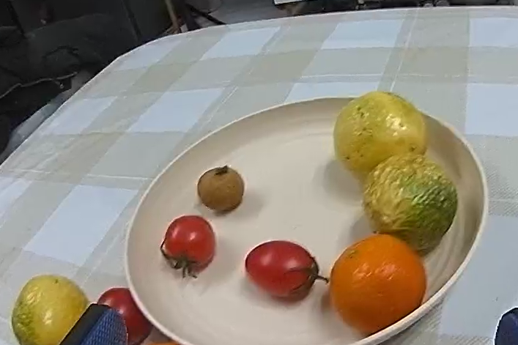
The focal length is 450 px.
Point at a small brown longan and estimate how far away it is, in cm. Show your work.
Location: (221, 189)
Edge pixels: (198, 198), (244, 182)
Size in the image = sqrt((244 - 198)^2 + (198 - 182)^2) = 49 px
Physical size: about 3.0 cm
Distance from the camera = focal length * physical size / size in the image = 450 * 3.0 / 49 = 27.6 cm
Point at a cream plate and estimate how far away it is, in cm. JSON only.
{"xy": [313, 334], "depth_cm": 20.1}
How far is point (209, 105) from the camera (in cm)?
41.3
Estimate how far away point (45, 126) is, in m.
0.485
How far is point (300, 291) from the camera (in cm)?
21.0
